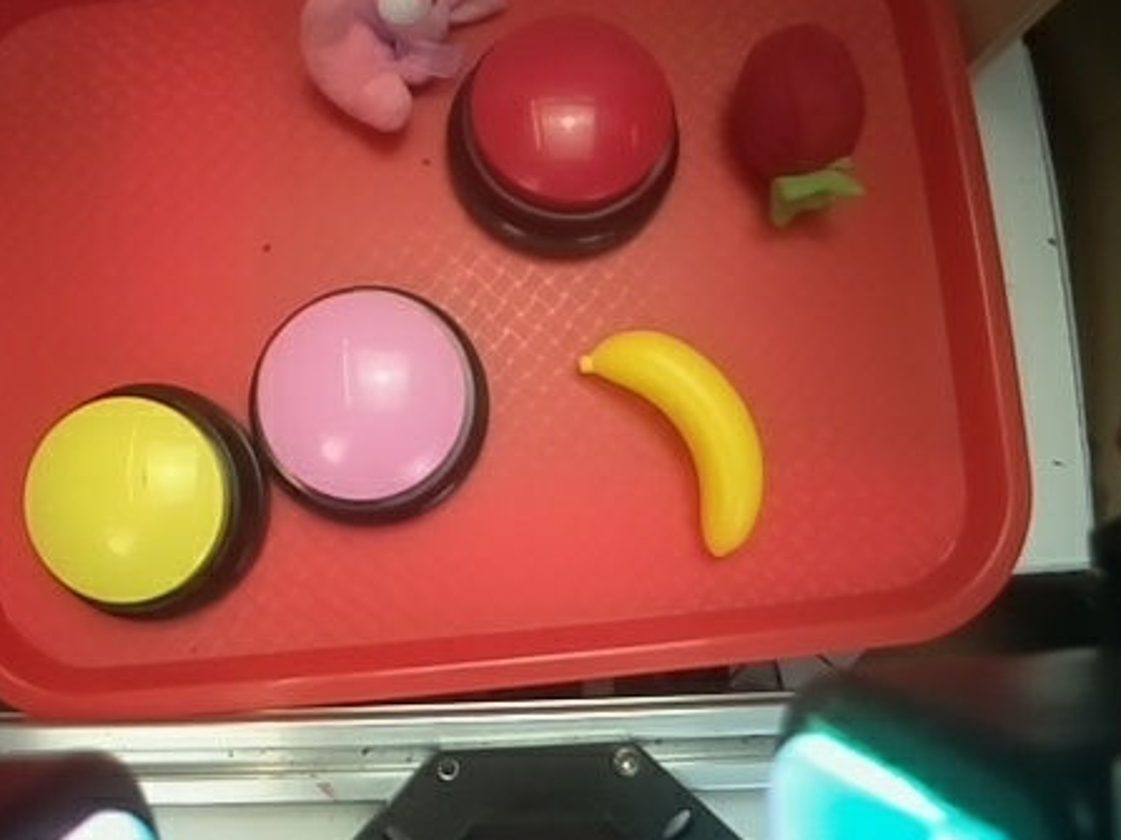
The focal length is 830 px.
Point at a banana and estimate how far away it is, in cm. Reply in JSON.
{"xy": [690, 430], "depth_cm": 30.2}
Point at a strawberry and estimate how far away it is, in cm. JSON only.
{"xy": [796, 119], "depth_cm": 29.0}
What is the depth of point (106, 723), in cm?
30.7
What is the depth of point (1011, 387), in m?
0.31
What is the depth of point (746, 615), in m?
0.31
